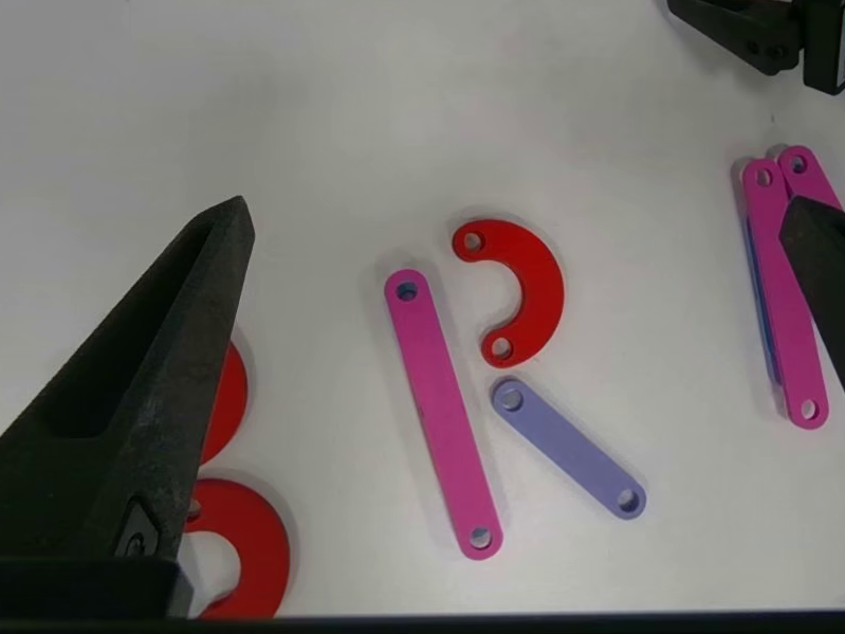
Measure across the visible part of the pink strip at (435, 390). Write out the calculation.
Actual span ≈ 13.2 cm
Endpoints: (400, 271), (486, 558)
Span in the image = √((486 - 400)² + (558 - 271)²) = 300 px
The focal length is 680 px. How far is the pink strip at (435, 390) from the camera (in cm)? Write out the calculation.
Depth = focal length · actual span / span in the image = 680 · 13.2 / 300 = 29.9 cm
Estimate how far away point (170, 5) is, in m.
0.316
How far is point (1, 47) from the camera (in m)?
0.306
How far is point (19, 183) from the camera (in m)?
0.300
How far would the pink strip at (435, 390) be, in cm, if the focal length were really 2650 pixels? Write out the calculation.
Depth = focal length · actual span / span in the image = 2650 · 13.2 / 300 = 116.6 cm
